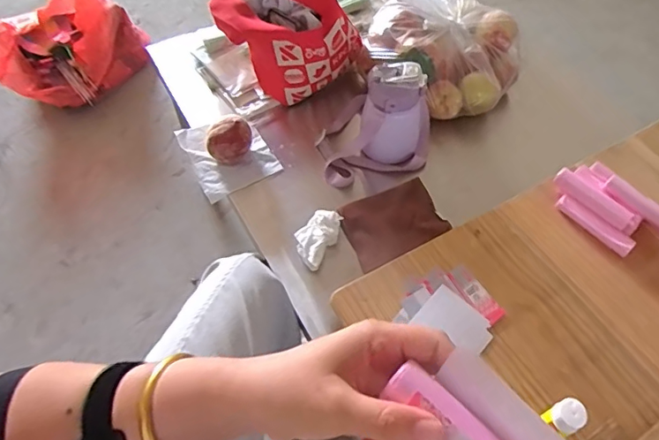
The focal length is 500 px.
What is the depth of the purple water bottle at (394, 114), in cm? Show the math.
Edge pixels: (401, 62), (395, 166)
Actual size ≈ 18.0 cm
Size in the image = √((401 - 395)² + (166 - 62)²) = 104 px
Depth = focal length · actual size / size in the image = 500 · 18.0 / 104 = 86.5 cm
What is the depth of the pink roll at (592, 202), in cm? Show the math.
Edge pixels: (556, 174), (636, 227)
Actual size ≈ 14.5 cm
Size in the image = √((636 - 556)² + (227 - 174)²) = 96 px
Depth = focal length · actual size / size in the image = 500 · 14.5 / 96 = 75.5 cm
